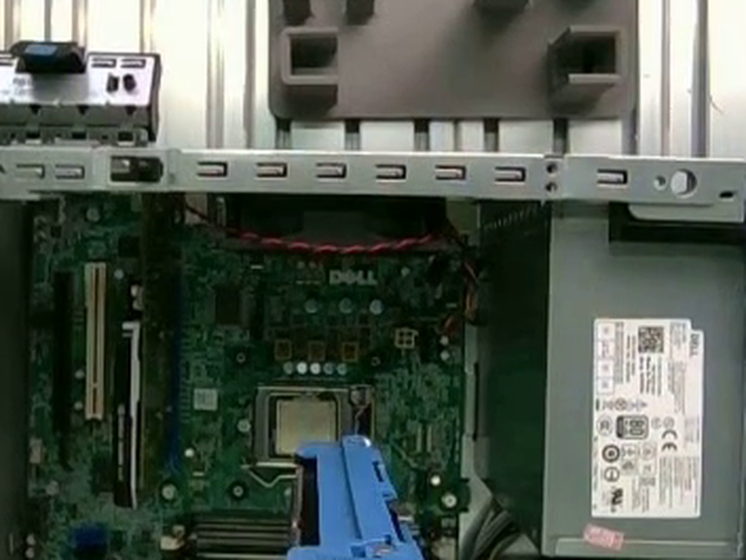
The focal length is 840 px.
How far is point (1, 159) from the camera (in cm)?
31.3
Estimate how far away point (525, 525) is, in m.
0.352
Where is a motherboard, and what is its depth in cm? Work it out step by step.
Pixel: (208, 343)
Edges: (30, 421), (463, 435)
Apparent span = √((463 - 30)² + (435 - 421)²) = 433 px
Physical span ≈ 24.4 cm
Depth = focal length × physical span / apparent span = 840 × 24.4 / 433 = 47.3 cm
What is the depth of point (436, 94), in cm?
47.3
